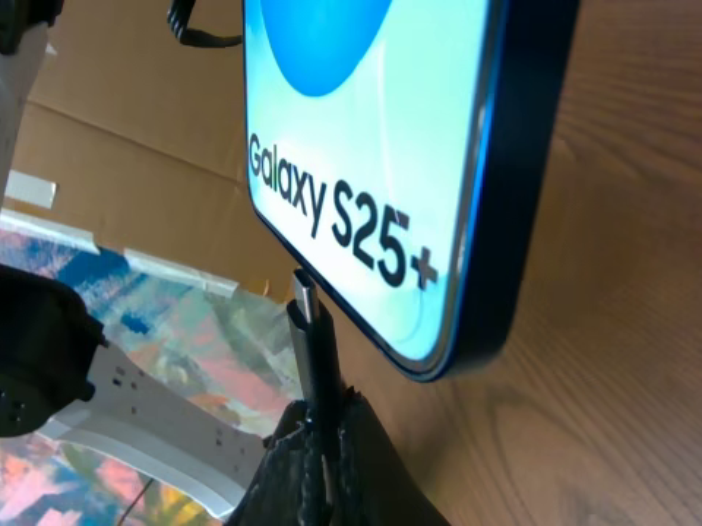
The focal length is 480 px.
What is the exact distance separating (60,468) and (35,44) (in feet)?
3.641

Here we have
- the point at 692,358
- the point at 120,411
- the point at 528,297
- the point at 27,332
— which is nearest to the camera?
the point at 27,332

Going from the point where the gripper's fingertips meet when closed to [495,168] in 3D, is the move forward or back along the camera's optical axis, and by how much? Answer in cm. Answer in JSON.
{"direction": "back", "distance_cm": 5.0}

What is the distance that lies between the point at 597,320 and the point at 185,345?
0.843 meters

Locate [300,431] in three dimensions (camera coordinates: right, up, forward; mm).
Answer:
(-8, -27, 75)

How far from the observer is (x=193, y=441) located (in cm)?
37.8

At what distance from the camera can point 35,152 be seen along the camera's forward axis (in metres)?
0.789

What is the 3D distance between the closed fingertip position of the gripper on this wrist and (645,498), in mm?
303

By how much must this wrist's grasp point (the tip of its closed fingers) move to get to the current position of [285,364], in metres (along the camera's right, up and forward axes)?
(-0.143, -0.198, 0.984)

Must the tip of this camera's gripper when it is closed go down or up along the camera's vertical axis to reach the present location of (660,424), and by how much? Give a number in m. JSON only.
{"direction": "down", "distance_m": 0.067}

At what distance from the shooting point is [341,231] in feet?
0.226

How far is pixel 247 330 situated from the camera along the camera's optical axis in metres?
1.029

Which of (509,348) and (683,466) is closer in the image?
(683,466)

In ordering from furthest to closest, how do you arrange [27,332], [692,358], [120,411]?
[120,411] → [692,358] → [27,332]

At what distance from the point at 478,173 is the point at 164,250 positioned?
3.104 feet

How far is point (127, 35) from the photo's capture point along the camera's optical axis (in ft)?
2.559

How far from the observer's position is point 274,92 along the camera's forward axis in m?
0.084

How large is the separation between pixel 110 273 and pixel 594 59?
0.855 meters

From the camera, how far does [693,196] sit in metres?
0.341

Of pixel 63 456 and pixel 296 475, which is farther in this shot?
pixel 63 456

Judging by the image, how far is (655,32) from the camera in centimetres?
41.0

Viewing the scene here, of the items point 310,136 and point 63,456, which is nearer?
point 310,136

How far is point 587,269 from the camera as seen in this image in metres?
0.394

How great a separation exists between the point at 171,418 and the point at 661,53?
0.493 metres

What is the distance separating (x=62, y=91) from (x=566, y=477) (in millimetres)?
900

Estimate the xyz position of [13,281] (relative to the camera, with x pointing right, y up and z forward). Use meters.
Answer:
(-0.219, -0.012, 0.290)

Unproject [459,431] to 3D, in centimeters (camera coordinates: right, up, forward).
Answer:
(10.2, -16.0, 45.9)
